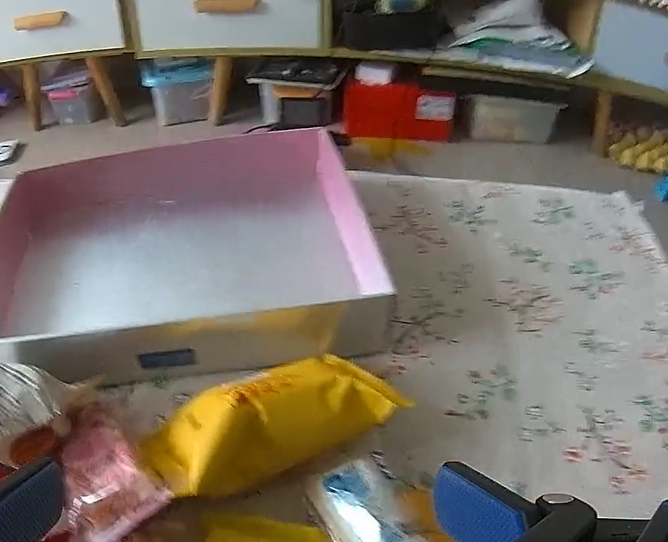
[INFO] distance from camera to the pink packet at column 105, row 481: 8.4 in.
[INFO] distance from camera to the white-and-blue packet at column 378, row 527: 8.7 in.
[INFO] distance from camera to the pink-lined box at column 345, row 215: 15.5 in.
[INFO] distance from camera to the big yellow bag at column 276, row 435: 9.5 in.
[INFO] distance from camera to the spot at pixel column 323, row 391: 9.9 in.
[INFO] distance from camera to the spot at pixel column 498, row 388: 12.5 in.
